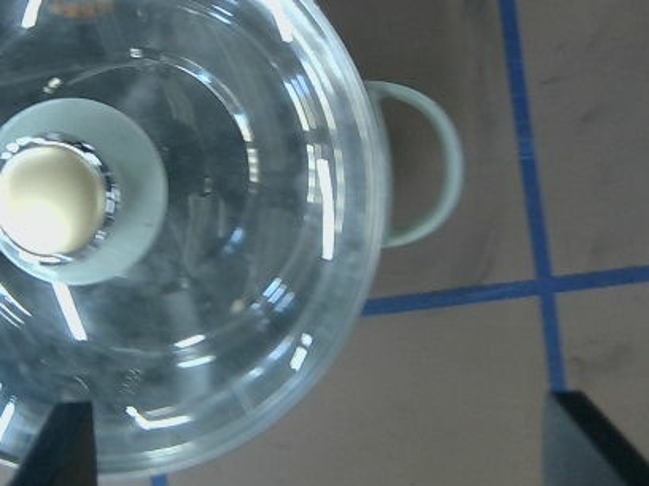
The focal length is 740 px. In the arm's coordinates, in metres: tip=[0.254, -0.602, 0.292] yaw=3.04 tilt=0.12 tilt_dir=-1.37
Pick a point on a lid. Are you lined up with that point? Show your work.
Lid: pixel (97, 170)
Going straight down, the gripper lands at: (296, 243)
Gap right in the picture ≈ -0.075 m
Gap up in the picture ≈ 0.050 m
Picture right, in the arm's axes = (cos(yaw), sin(yaw)) = (cos(3.04), sin(3.04)) = (-0.995, 0.101)
Picture up, in the arm's axes = (-sin(yaw), cos(yaw)) = (-0.101, -0.995)
Move = gap right × picture right + gap up × picture up = -0.075 × (-0.995, 0.101) + 0.050 × (-0.101, -0.995) = (0.070, -0.057) m
Target = tip + move = (0.254, -0.602) + (0.070, -0.057) = (0.324, -0.659) m
Distance to move = √(0.070² + (-0.057)²) = 0.090 m
Lined up (within 0.02 m)? 0.090 ≥ 0.02, so no
